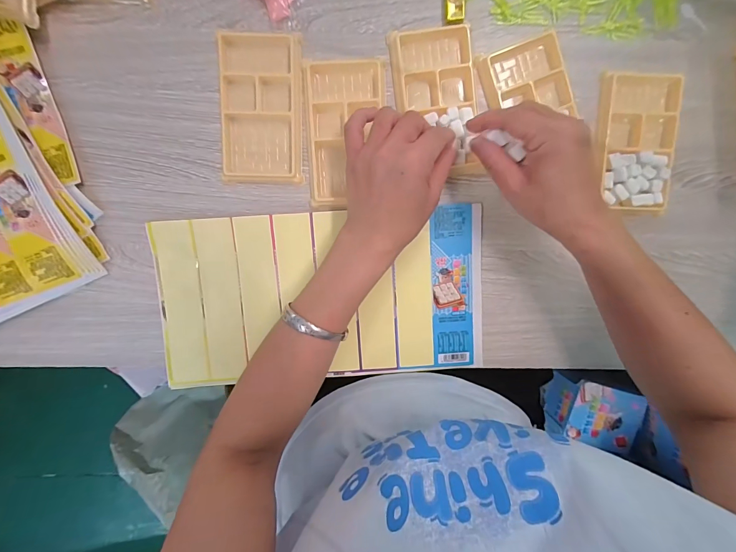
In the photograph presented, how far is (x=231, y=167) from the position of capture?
0.343 meters

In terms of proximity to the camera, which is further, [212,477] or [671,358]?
[671,358]

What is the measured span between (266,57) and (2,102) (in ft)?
0.825

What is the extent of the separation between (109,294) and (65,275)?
0.134 feet

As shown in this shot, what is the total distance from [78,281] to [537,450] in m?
0.434

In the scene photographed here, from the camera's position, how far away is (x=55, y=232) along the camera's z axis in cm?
33.5

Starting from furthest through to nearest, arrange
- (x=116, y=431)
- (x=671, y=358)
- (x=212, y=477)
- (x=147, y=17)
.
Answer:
(x=116, y=431) > (x=147, y=17) > (x=671, y=358) > (x=212, y=477)

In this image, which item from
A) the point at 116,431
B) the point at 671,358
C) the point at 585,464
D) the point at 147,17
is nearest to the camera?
the point at 585,464

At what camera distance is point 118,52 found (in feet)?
1.100

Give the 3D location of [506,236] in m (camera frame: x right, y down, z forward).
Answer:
(0.143, -0.040, 0.358)

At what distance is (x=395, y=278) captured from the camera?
1.183ft

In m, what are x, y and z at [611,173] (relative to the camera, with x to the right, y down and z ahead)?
(0.242, -0.102, 0.344)

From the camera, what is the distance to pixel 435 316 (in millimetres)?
367

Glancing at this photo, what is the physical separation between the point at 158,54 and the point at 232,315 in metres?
0.264

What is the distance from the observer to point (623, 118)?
33.6 cm

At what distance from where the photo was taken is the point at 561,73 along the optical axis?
1.086 feet

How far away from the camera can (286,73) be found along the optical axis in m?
0.331

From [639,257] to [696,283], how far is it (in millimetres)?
157

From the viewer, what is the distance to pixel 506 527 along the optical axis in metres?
0.214

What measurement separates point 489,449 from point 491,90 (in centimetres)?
31.7

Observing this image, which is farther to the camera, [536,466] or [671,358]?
[671,358]

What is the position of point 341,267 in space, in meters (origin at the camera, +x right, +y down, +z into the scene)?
(-0.022, -0.007, 0.291)
